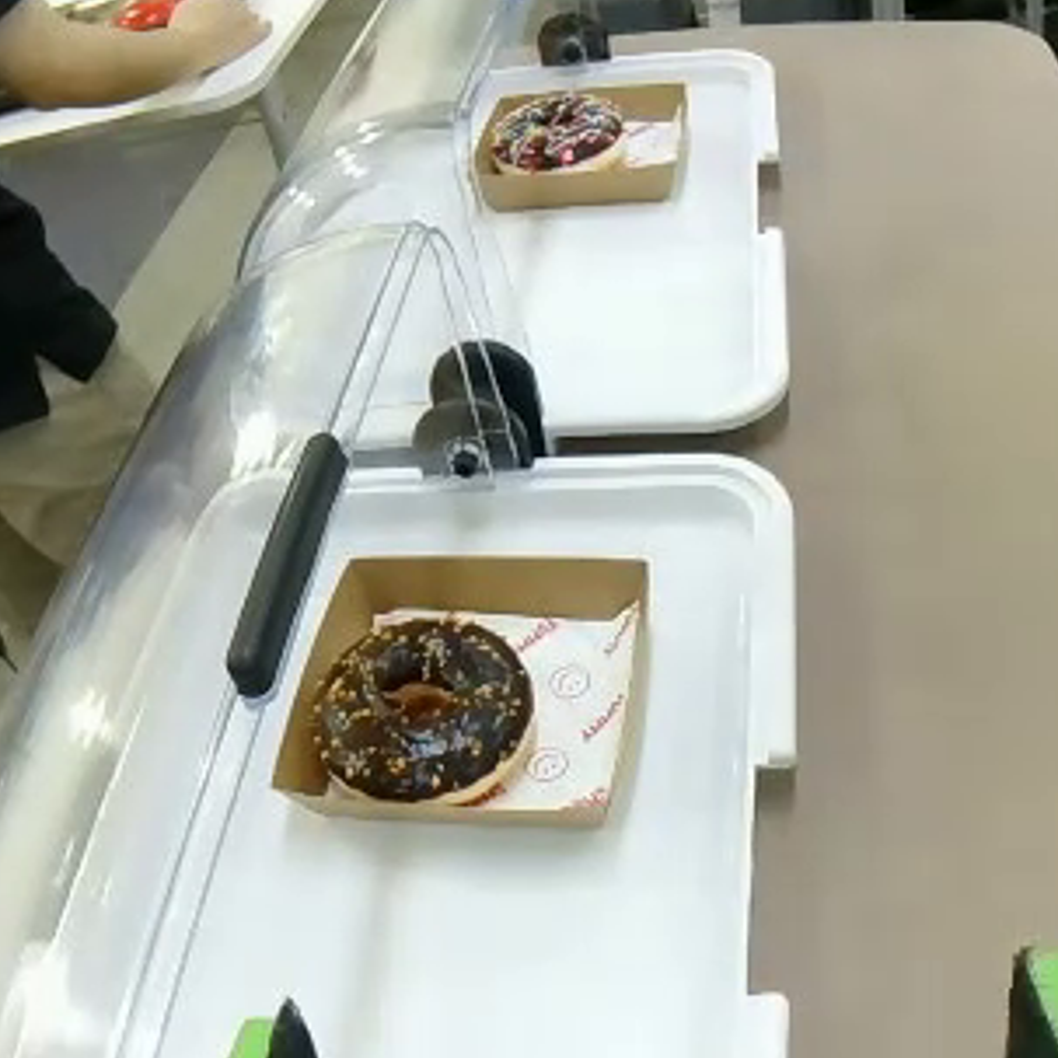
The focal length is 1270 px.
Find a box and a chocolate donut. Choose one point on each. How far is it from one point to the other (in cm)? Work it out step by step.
Box: pixel (556, 588), depth ~ 57.0 cm
Chocolate donut: pixel (424, 703), depth ~ 52.9 cm
Offset across the image ~ 7.5 cm
Depth offset = 57.0 - 52.9 = 4.1 cm
Straight-line distance = sqrt(offset across the image**2 + depth offset**2) = sqrt(7.5**2 + 4.1**2) = 8.5 cm
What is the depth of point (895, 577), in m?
0.574
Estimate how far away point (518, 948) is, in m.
0.469
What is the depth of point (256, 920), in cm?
49.8
